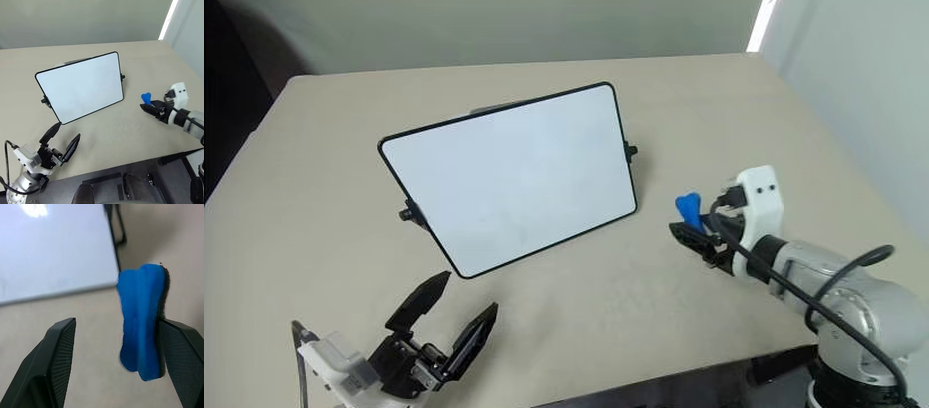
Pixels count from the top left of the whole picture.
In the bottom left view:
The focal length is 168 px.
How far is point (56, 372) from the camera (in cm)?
6.4
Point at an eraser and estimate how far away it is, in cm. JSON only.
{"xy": [140, 321], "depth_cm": 9.5}
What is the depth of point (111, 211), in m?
0.190
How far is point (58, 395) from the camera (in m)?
0.065
